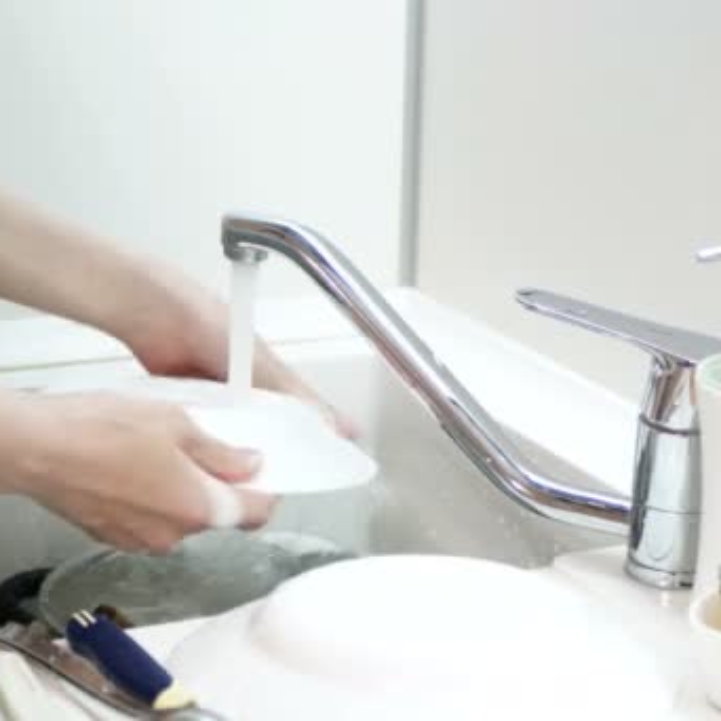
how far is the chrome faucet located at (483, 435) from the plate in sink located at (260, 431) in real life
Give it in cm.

Somewhere around 15 cm.

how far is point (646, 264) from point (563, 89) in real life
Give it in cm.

Somewhere around 16 cm.

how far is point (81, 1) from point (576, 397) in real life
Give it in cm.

Somewhere around 48 cm.

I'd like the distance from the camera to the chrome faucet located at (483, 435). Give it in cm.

Its depth is about 144 cm.

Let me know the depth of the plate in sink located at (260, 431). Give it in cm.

I'd say 151 cm.

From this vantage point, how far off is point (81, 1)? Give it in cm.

It's 187 cm away.

